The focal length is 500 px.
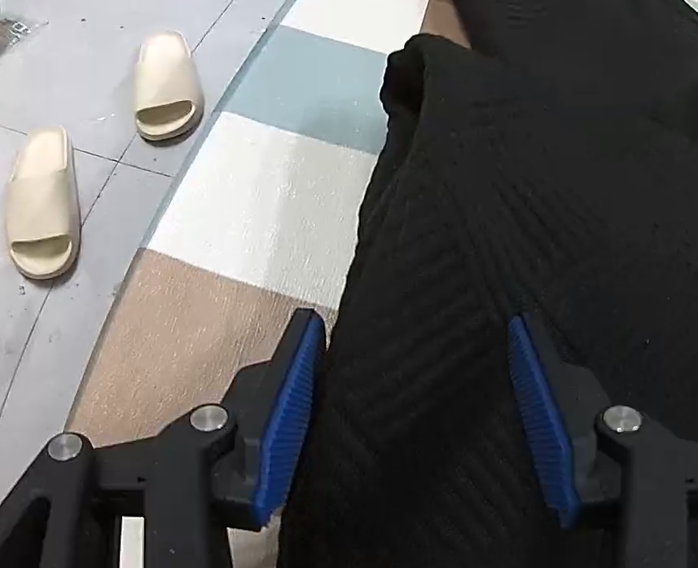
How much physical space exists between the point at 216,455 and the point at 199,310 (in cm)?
8.0

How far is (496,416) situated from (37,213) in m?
0.698

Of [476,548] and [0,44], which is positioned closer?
[476,548]

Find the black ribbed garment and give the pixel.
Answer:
[634, 204]

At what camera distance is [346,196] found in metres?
0.177

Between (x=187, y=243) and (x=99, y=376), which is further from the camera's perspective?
(x=187, y=243)

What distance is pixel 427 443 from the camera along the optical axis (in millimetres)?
118

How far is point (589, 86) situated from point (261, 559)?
0.768 ft

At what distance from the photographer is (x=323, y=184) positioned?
17.8 cm

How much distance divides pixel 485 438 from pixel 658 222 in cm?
10.5

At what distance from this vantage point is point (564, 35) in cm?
22.3

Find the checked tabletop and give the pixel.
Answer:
(300, 90)

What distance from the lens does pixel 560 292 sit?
140 mm

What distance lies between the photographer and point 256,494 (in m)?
0.070

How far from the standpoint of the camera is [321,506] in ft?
0.360

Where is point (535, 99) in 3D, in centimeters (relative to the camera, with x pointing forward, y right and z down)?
(17.0, 7.0, -6.9)

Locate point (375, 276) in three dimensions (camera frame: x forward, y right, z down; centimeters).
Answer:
(13.2, 0.7, -0.2)

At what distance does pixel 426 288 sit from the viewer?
0.131 metres

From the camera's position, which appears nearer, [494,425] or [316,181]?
[494,425]
